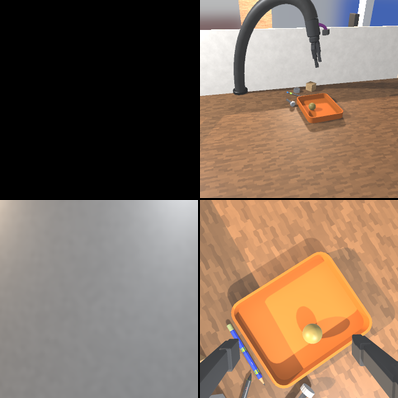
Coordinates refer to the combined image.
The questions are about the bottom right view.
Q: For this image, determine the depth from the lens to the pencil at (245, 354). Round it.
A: The pencil at (245, 354) has a depth from the camera of 14 in.
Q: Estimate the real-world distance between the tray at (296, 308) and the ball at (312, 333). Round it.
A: The actual distance between the tray at (296, 308) and the ball at (312, 333) is close to 3 in.
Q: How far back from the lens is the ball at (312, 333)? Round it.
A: The range from the camera to the ball at (312, 333) is 14 in.
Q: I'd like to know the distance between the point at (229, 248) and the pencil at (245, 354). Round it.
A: The real-world distance between the point at (229, 248) and the pencil at (245, 354) is approximately 9 in.
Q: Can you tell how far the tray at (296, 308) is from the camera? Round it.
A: The scene depth at the tray at (296, 308) is 15 in.
